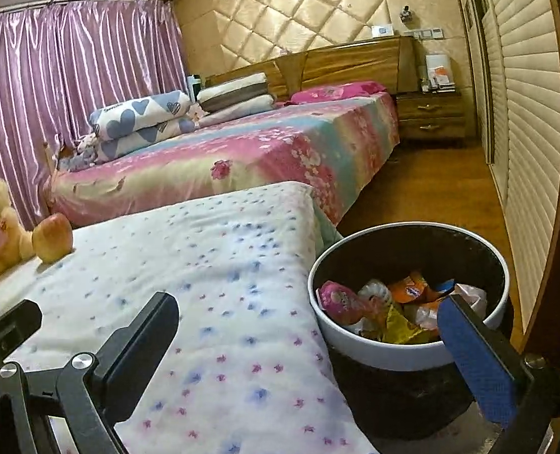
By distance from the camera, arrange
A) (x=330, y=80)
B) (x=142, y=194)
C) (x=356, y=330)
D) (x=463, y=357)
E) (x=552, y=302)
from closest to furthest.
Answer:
(x=463, y=357), (x=356, y=330), (x=552, y=302), (x=142, y=194), (x=330, y=80)

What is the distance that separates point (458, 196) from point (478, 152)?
826mm

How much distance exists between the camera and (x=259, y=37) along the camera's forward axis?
274.4 cm

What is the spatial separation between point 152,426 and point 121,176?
1.238 m

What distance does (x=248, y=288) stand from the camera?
298 millimetres

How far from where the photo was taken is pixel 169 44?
3.004 metres

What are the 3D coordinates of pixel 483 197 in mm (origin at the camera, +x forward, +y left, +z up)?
(1314, -1009, 137)

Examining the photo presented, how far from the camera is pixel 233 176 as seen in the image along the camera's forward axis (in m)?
0.830

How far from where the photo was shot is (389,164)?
6.642 feet

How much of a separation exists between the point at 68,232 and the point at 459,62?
2743 mm

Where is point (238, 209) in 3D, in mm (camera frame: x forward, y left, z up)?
(490, 65, 27)

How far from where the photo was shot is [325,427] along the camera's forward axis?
15.8 centimetres

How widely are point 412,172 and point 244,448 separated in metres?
1.920

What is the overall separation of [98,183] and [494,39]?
1964 millimetres

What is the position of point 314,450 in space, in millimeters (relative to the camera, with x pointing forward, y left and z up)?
(142, -16, -127)

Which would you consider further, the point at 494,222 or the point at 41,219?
the point at 41,219

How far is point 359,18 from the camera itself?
221.0cm

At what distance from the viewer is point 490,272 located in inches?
10.64

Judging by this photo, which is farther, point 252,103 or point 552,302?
point 252,103

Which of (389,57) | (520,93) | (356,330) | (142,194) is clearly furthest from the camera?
(389,57)

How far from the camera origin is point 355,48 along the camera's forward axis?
7.408ft

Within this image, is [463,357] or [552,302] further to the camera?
[552,302]

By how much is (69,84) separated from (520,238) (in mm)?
3284
